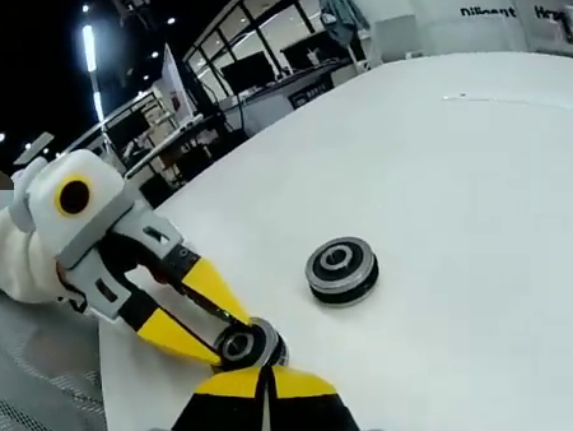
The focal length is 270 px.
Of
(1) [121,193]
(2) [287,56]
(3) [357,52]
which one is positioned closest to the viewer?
(1) [121,193]

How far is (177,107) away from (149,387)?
885mm

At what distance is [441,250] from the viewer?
0.479 feet

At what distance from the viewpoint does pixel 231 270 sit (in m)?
0.23

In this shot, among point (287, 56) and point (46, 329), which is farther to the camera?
point (287, 56)

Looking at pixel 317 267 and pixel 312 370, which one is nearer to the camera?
pixel 312 370

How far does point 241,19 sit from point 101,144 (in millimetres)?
3780

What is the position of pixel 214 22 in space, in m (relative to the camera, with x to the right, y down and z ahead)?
(-1.160, -3.527, 3.833)

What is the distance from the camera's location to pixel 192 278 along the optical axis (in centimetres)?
14.7

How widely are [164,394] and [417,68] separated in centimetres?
87.9

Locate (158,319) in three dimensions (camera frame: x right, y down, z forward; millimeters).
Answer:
(-71, 58, 131)

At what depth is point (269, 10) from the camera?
324.8 cm

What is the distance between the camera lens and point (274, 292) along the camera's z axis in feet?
0.60

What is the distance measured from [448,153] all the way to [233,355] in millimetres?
250

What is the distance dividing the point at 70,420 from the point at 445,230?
1.117ft

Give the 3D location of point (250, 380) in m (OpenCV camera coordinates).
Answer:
(-0.012, 0.061, 0.086)

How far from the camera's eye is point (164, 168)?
380.1 cm

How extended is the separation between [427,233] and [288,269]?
103mm

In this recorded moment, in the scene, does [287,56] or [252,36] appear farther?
[252,36]

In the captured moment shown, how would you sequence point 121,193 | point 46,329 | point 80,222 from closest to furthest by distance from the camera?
point 80,222 → point 121,193 → point 46,329

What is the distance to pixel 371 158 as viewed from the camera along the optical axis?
0.937ft

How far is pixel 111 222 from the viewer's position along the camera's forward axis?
145mm

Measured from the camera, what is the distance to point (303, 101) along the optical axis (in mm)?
2121
